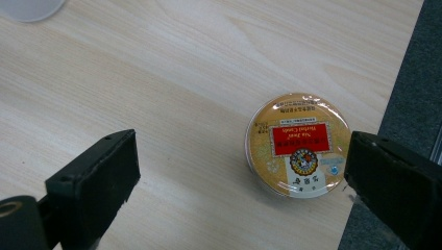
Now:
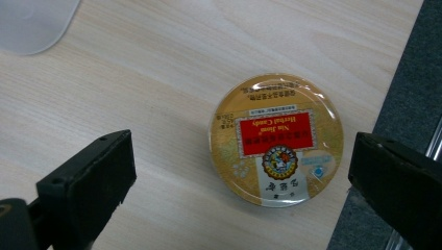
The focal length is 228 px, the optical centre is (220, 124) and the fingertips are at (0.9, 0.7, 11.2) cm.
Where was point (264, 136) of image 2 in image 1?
[291, 140]
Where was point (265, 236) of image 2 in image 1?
[287, 229]
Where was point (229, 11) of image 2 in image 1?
[260, 45]
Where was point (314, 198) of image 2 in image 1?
[329, 194]
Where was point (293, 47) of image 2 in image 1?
[310, 74]
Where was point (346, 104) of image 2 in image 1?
[353, 121]
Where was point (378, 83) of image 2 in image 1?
[377, 105]
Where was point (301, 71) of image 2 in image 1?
[317, 93]
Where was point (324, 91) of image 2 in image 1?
[337, 108]
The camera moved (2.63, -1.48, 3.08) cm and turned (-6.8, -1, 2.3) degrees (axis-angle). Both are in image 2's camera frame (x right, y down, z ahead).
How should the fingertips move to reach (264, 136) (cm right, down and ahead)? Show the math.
In image 1: (291, 140)
Lens distortion: small
Corrected for the turn = (291, 140) rotated by (6.8, 1, -2.3) degrees = (295, 110)
Disparity in x = 295 - 264 = 31 px
Pixels from centre = 295 - 220 = 75 px
Depth = (focal length · move right - pixels from centre · move ahead) / disparity = (228 · 2.63 - 75 · 3.08) / 31 = (599.64 - 231) / 31 = 368.64 / 31 = 11.9 cm
Right of the camera = (x - centre x) · depth / focal length = (264 - 220) · 11.9 / 228 = 2.3 cm
Down from the camera = (y - centre y) · depth / focal length = (136 - 124) · 11.9 / 228 = 0.6 cm
From the fingertips = (right, down, depth) - fingertips = (2.3, 0.6, 11.9) - (0.9, 0.7, 11.2) = (1.4, -0.1, 0.7) cm
Between the fingers? maybe
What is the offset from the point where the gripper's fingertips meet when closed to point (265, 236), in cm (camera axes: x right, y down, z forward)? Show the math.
In image 1: (287, 229)
Lens distortion: small
Corrected for the turn = (287, 229) rotated by (6.8, 1, -2.3) degrees = (292, 196)
Disparity in y = 196 - 236 = -40 px
Pixels from centre = 196 - 124 = 72 px
Depth = (focal length · move down - pixels from centre · move ahead) / disparity = (228 · (-1.48) - 72 · 3.08) / (-40) = (-337.44 - 221.76) / (-40) = -559.2 / (-40) = 14.0 cm
Right of the camera = (x - centre x) · depth / focal length = (265 - 220) · 14.0 / 228 = 2.8 cm
Down from the camera = (y - centre y) · depth / focal length = (236 - 124) · 14.0 / 228 = 6.9 cm
From the fingertips = (right, down, depth) - fingertips = (2.8, 6.9, 14.0) - (0.9, 0.7, 11.2) = (1.9, 6.2, 2.8) cm
Between the fingers? no
